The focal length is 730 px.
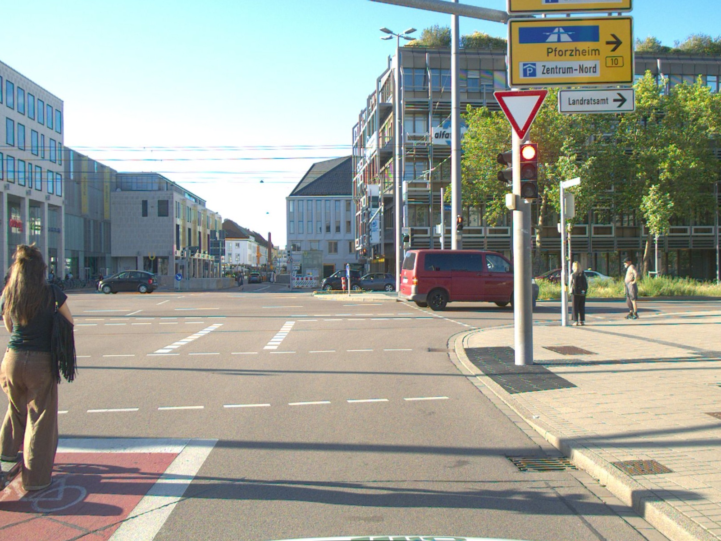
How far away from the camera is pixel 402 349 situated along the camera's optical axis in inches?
524

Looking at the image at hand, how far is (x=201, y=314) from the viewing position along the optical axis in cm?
2344

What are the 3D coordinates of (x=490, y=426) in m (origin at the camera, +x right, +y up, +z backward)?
(1.26, -1.45, -7.06)

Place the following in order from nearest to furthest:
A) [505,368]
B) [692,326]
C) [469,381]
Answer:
[469,381] → [505,368] → [692,326]

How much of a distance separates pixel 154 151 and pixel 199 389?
2646 centimetres

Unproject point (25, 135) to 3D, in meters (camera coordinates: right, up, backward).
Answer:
(-34.72, 13.26, -75.78)

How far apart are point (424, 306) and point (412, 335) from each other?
8336 mm

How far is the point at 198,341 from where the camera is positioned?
14902 millimetres

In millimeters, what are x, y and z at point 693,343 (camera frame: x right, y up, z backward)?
(6159, -1292, -13389)

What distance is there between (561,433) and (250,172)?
94.7ft

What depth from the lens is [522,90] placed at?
11192 mm

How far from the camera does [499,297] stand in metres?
24.9

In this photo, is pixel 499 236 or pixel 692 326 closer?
pixel 692 326

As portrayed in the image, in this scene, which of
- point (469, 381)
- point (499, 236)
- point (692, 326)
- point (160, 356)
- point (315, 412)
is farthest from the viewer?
point (499, 236)

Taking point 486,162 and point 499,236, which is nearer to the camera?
point 486,162

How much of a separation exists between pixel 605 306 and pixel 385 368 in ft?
56.1

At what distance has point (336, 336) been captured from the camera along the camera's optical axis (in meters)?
15.8

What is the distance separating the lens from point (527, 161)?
197 feet

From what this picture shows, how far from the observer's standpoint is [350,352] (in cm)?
1293

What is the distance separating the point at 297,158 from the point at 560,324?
21.3 m

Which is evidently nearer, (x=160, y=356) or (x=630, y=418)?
(x=630, y=418)

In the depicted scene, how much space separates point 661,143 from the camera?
6037 cm

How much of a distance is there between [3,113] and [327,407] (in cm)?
7321
